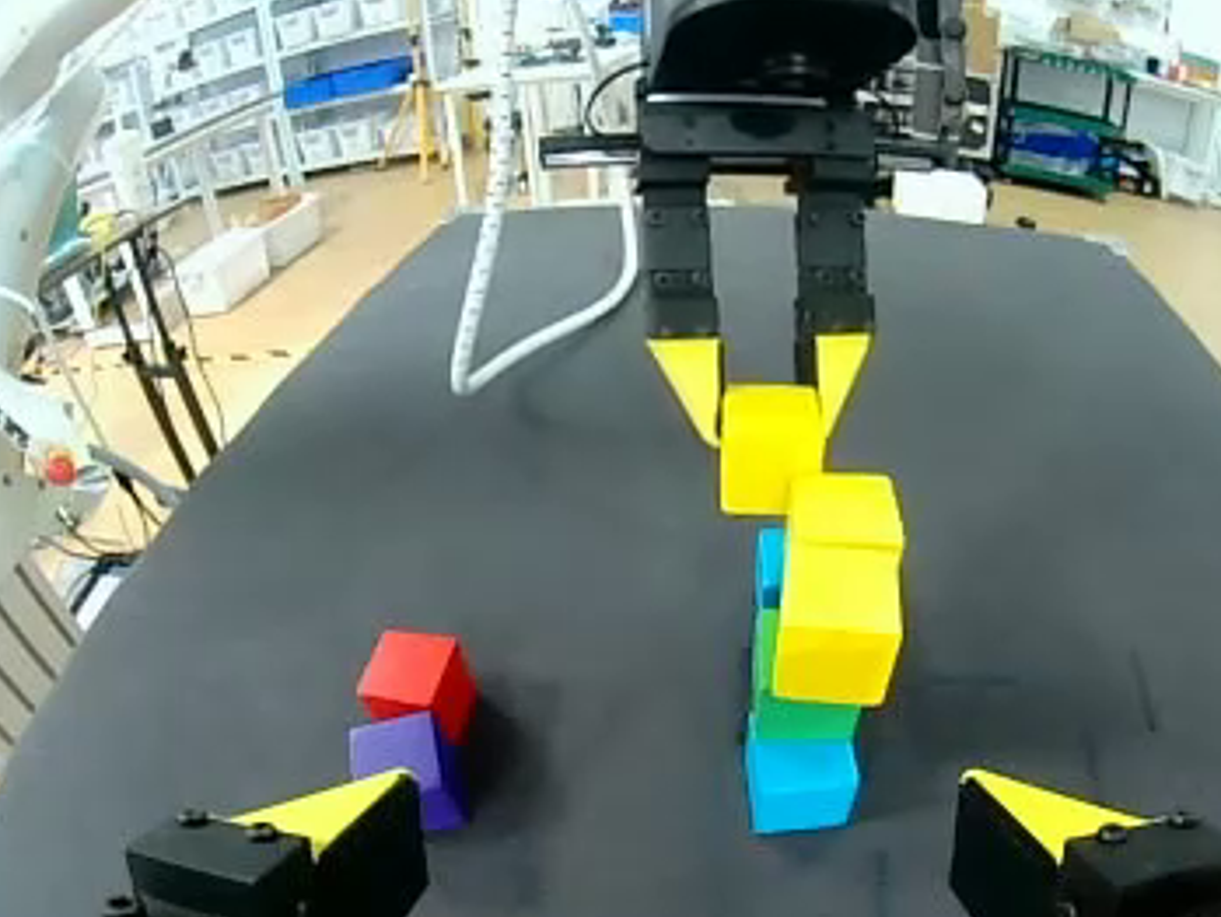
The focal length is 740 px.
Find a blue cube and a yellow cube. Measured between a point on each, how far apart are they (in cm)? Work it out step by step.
Blue cube: pixel (799, 778), depth ~ 20.9 cm
Yellow cube: pixel (774, 425), depth ~ 22.8 cm
Difference in the image plane ~ 10.6 cm
Depth difference = 22.8 - 20.9 = 1.9 cm
Total distance = sqrt(difference in the image plane**2 + depth difference**2) = sqrt(10.6**2 + 1.9**2) = 10.8 cm
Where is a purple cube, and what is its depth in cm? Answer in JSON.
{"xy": [400, 743], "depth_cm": 21.4}
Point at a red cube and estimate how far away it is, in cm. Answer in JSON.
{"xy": [418, 673], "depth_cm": 23.6}
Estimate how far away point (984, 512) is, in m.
0.340
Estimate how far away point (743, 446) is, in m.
0.226
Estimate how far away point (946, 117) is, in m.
2.195
